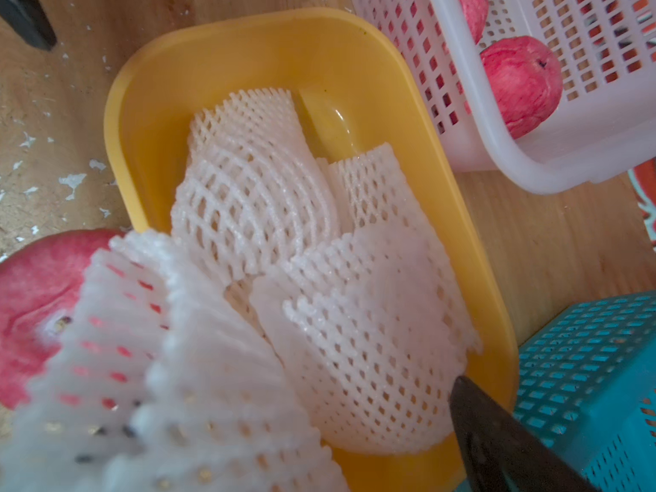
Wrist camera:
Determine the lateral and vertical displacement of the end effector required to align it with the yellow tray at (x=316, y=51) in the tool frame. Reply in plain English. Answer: Just 1 mm right and 101 mm up.
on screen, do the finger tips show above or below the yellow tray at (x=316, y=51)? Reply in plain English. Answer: In the 2D image, the finger tips are below the yellow tray at (x=316, y=51).
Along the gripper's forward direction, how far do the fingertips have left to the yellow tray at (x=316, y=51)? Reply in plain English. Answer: Still 155 mm.
